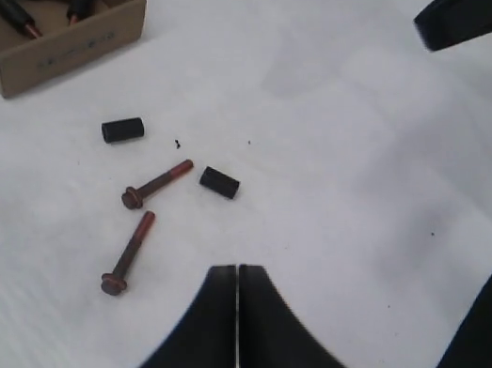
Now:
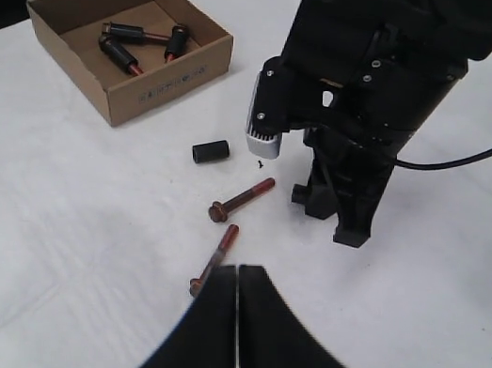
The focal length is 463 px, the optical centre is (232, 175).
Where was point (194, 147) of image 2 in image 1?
[103, 125]
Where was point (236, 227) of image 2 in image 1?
[152, 214]
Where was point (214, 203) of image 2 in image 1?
[128, 188]
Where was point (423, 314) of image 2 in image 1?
[335, 293]
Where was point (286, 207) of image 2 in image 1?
[205, 191]
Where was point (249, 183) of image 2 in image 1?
[166, 165]
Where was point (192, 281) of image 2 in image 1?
[104, 276]
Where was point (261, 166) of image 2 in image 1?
[178, 146]
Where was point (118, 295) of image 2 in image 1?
[18, 295]
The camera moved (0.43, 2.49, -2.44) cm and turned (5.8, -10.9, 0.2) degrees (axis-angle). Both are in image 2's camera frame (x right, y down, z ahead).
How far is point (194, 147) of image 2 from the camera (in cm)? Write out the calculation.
Match in image 1: (103, 125)
Lens distortion: small
Without the rotation = (103, 125) rotated by (-5.8, 10.9, -0.2) degrees = (195, 173)
Disparity in y = 173 - 147 = 26 px
Pixels from centre = 173 - 175 = -2 px
Depth = (focal length * move down - pixels from centre * move ahead) / disparity = (463 * 2.49 - (-2) * (-2.44)) / 26 = (1152.87 - 4.88) / 26 = 1147.99 / 26 = 44.2 cm
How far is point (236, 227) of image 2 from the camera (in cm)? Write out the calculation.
Match in image 1: (152, 214)
Lens distortion: small
Without the rotation = (152, 214) rotated by (-5.8, 10.9, -0.2) degrees = (241, 261)
Disparity in y = 261 - 227 = 34 px
Pixels from centre = 261 - 175 = 86 px
Depth = (focal length * move down - pixels from centre * move ahead) / disparity = (463 * 2.49 - 86 * (-2.44)) / 34 = (1152.87 - (-209.84)) / 34 = 1362.71 / 34 = 40.1 cm
